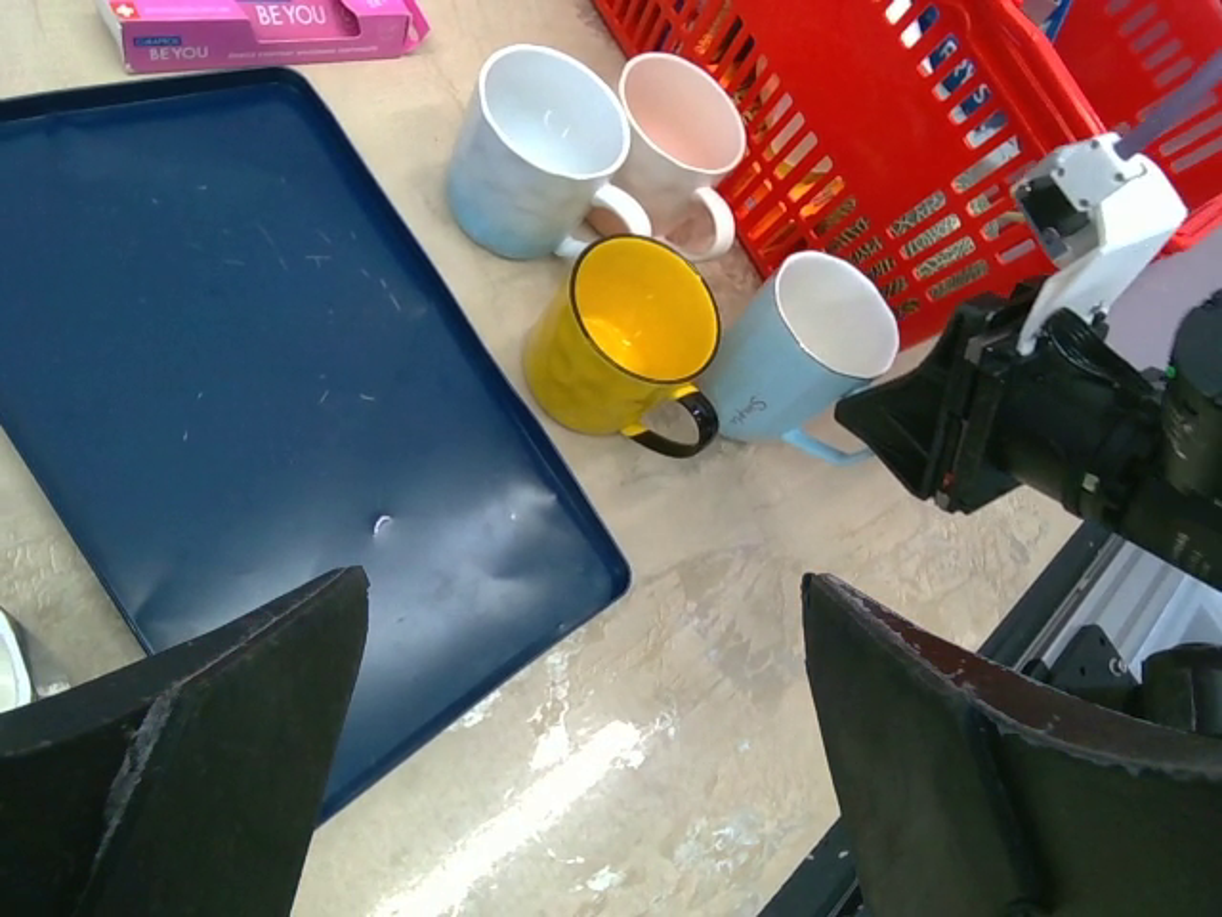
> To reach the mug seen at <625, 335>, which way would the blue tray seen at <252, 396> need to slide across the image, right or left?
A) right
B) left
A
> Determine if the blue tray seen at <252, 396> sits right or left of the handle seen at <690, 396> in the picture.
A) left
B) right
A
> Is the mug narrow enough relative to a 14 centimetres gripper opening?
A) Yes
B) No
A
